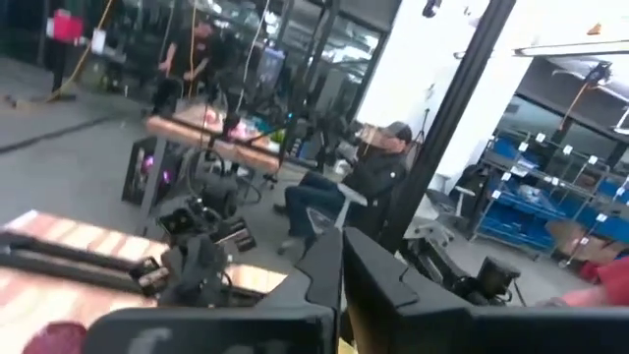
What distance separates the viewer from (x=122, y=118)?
4.130 m

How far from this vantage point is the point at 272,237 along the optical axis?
2.763 meters

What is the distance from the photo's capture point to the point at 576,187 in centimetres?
439.4

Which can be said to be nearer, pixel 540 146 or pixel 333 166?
pixel 333 166

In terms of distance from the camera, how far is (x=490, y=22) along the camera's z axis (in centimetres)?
54.3

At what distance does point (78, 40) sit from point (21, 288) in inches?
158.52

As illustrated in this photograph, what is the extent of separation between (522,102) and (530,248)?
6.866 feet

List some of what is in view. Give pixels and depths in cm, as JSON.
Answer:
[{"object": "person", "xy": [364, 177], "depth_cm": 215.0}]

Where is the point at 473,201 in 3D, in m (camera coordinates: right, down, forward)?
(2.000, 0.268, 4.045)

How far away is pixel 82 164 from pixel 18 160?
15.88 inches

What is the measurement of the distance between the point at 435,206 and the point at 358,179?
90.59 inches

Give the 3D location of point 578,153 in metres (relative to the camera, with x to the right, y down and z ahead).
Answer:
(3.645, -0.365, 4.380)

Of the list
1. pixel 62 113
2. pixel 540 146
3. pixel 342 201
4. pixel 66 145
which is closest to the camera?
pixel 342 201

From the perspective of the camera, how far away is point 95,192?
8.005 ft

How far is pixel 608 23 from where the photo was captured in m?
2.061

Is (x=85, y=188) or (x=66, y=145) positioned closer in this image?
(x=85, y=188)

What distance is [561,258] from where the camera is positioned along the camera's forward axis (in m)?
4.627

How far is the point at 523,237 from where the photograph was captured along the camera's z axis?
4.423m
